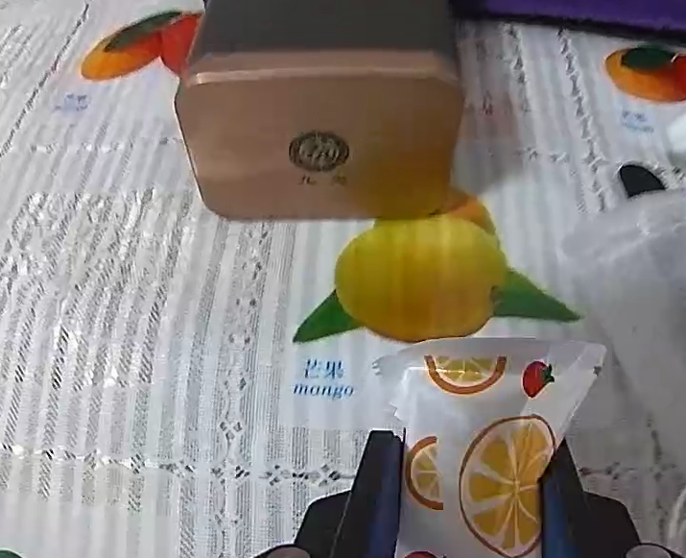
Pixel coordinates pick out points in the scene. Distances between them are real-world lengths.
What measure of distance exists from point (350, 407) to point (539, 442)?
0.234 ft

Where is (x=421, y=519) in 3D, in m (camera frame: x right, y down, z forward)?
(0.014, 0.047, 0.108)

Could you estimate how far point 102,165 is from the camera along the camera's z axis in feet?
0.707

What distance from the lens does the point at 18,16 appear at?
0.916ft

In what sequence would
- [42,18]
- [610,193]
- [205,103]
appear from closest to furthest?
[205,103] < [610,193] < [42,18]

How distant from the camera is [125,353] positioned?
0.175 metres

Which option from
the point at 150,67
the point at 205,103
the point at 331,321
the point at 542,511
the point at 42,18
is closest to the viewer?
the point at 542,511

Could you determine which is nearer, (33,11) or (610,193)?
(610,193)

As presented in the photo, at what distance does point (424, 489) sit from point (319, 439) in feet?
0.187

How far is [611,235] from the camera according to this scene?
0.635ft

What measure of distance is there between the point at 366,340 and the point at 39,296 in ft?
0.377

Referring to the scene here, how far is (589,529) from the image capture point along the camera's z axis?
0.258 ft

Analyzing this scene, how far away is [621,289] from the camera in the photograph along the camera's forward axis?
7.16 inches

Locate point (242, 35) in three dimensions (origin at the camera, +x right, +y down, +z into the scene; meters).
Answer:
(-0.031, -0.068, 0.156)

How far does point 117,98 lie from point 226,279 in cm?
11.0

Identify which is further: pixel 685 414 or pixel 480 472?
pixel 685 414

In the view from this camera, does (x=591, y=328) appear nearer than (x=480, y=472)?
No

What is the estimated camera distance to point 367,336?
17.6cm

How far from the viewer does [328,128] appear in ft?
0.535

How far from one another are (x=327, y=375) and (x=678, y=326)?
0.382 ft

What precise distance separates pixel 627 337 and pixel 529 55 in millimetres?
141

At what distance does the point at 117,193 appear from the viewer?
0.208 meters

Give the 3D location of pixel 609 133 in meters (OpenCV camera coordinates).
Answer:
(0.108, -0.061, 0.220)
